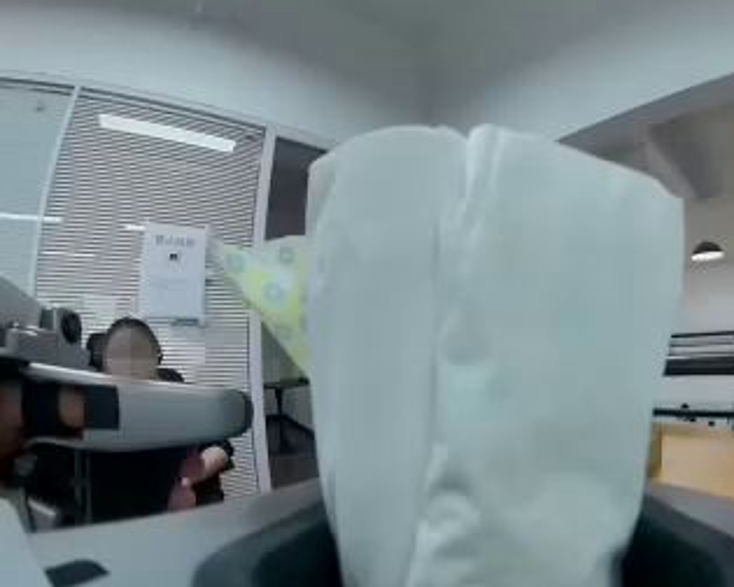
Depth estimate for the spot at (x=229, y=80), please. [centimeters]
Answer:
179.1
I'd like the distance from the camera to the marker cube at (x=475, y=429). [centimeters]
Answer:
Can't see any marker cube.
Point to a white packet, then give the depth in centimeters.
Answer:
(x=478, y=413), 6.3 centimeters
